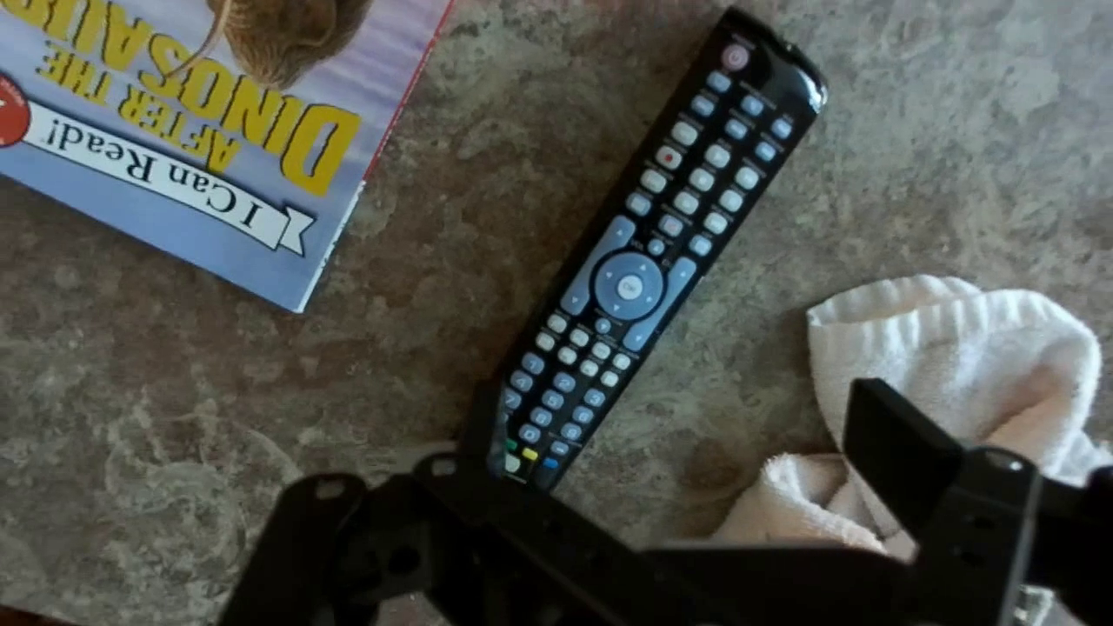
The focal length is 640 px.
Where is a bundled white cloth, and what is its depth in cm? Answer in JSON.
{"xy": [987, 357], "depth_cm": 25.6}
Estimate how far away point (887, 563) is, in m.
0.092
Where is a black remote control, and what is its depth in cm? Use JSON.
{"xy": [748, 101], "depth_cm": 21.1}
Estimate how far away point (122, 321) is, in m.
0.242
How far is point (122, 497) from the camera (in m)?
0.266
